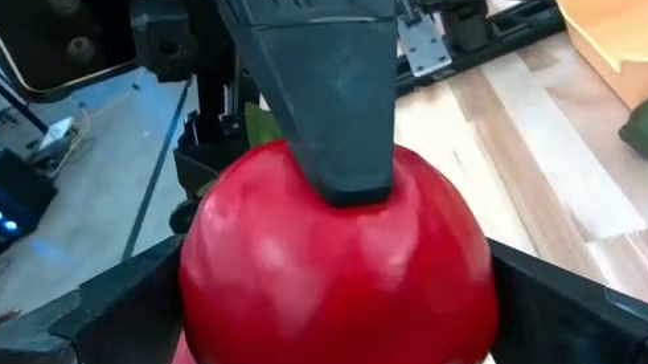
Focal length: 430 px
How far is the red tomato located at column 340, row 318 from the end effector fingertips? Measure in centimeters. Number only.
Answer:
3.9
